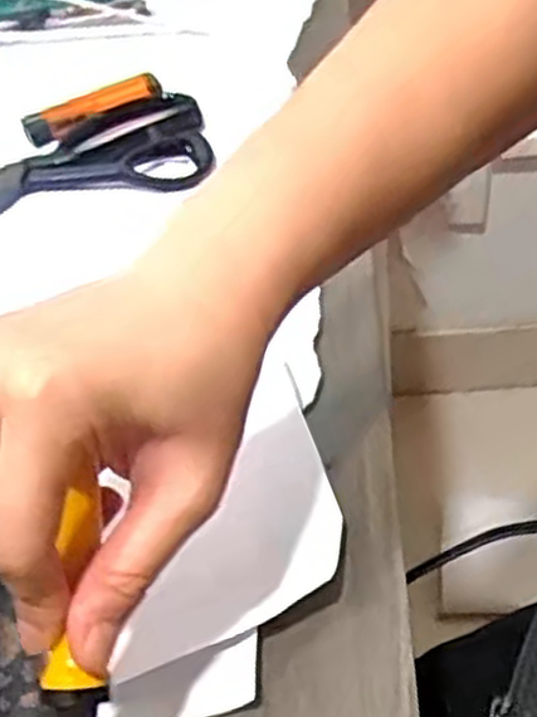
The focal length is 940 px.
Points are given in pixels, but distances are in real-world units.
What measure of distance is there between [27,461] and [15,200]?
32.7 cm

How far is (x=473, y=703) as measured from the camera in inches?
18.98

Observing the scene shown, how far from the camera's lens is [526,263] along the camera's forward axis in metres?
1.227

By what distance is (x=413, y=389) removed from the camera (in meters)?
1.332

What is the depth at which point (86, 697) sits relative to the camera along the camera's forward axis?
272 mm

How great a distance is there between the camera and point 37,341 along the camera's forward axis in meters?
0.261

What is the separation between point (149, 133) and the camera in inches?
22.23

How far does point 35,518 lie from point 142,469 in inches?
1.53

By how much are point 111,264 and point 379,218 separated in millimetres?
272

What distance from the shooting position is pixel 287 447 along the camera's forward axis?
39.8 cm

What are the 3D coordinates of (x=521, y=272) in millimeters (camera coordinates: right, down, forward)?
(328, -105, 1235)

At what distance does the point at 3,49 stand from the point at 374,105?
40.4 cm

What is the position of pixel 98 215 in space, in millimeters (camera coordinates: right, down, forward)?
(-94, -76, 556)

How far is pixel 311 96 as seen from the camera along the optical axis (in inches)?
13.48

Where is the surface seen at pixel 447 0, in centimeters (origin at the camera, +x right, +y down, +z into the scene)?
(6.2, -11.9, 34.4)

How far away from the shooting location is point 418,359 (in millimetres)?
1304
